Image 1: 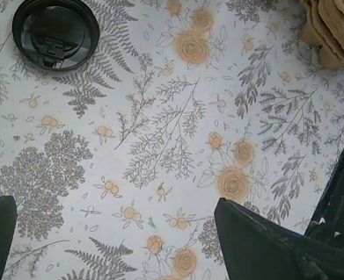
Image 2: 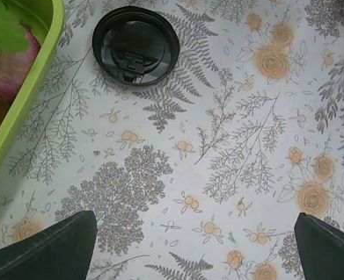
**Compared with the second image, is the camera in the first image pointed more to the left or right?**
right

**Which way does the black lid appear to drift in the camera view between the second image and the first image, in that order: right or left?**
left

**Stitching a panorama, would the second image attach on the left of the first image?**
yes

